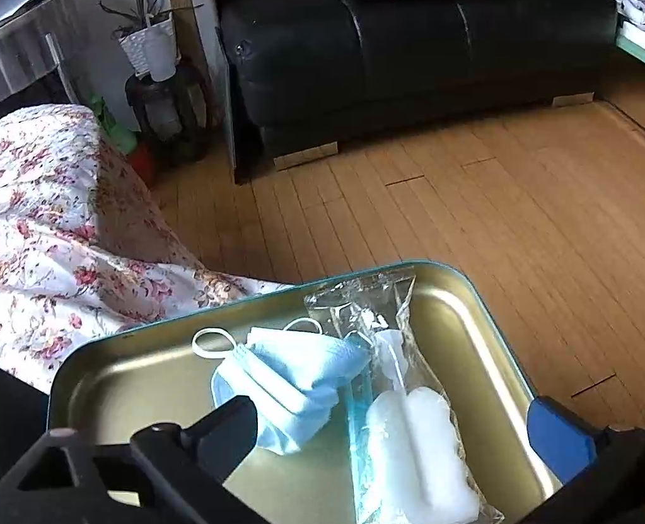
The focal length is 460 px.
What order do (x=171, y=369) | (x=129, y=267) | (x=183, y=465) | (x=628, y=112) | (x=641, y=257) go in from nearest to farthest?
(x=183, y=465), (x=171, y=369), (x=129, y=267), (x=641, y=257), (x=628, y=112)

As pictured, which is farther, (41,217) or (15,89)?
(15,89)

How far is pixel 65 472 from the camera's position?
7.7 centimetres

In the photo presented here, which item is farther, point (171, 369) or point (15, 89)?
point (15, 89)

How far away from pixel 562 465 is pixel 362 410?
0.535 feet

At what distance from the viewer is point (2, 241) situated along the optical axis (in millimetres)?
432

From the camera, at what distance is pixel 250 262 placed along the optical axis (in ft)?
2.927

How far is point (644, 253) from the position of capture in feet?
2.475

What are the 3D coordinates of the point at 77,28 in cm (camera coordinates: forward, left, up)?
(78.8, 52.0, 47.7)

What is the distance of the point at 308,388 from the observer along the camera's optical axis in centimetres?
23.5

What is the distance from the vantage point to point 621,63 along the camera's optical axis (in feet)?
3.673

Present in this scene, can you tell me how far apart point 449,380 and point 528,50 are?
3.138ft

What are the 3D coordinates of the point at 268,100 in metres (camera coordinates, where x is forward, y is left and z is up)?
(0.905, 0.115, 0.322)

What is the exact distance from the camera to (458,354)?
0.935ft

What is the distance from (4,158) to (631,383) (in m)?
1.012

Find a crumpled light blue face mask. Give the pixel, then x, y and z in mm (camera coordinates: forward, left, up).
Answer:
[296,376], at (240, 14, -59)

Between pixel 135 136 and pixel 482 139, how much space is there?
0.857 m

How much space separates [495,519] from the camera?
0.694ft
